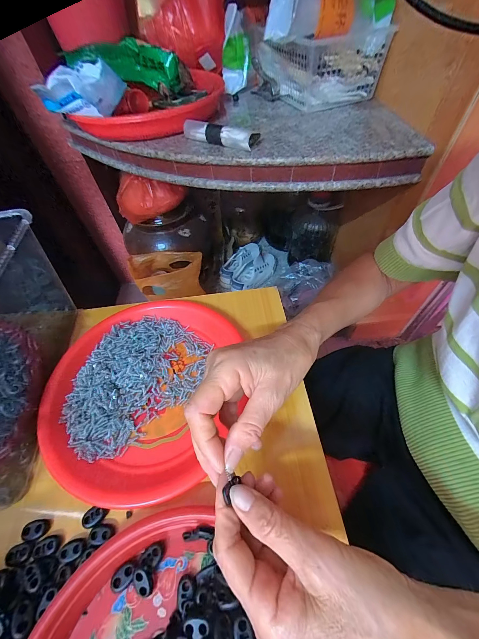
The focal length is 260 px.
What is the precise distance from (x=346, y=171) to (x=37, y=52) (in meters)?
0.742

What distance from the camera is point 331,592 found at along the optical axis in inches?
5.32

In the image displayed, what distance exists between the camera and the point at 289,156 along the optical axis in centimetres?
46.5

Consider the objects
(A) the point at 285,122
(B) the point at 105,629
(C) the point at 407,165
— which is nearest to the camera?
(B) the point at 105,629

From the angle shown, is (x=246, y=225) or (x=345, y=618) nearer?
(x=345, y=618)

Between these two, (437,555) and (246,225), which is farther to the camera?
(246,225)

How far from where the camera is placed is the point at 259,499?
0.173 metres

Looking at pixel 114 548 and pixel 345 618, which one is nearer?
pixel 345 618

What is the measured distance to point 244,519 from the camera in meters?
0.167

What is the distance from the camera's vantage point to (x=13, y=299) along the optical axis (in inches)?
14.42

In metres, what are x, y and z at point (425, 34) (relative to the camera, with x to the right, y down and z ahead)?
(0.364, -0.557, 0.510)

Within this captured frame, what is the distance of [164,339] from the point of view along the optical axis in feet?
1.150

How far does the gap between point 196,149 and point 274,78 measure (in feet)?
1.030

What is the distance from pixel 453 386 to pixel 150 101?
75.3 centimetres

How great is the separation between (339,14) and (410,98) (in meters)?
0.212

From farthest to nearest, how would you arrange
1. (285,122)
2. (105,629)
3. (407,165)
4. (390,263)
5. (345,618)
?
(285,122) > (407,165) > (390,263) > (105,629) > (345,618)

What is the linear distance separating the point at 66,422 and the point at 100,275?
2.917 feet

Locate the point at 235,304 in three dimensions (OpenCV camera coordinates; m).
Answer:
(-0.007, -0.022, 0.386)

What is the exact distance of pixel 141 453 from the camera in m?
0.273

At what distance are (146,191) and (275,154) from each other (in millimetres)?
406

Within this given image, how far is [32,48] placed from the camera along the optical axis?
58.2 centimetres

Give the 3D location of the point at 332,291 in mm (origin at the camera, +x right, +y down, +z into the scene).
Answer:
(108, -32, 303)

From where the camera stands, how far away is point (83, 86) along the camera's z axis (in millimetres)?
455
